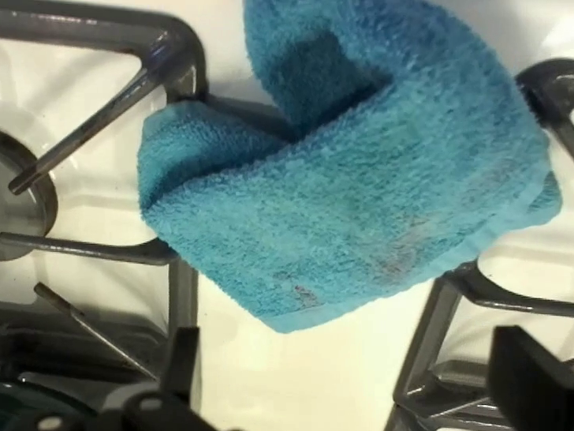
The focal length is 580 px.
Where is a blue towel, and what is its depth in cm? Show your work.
Pixel: (362, 204)
Opposite edges: (155, 232), (496, 54)
Span in the image = √((496 − 155)² + (232 − 54)²) = 385 px
Physical span ≈ 14.6 cm
Depth = focal length × physical span / span in the image = 580 × 14.6 / 385 = 22.0 cm
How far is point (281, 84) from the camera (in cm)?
23.7
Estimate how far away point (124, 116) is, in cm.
30.1
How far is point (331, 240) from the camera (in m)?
0.232
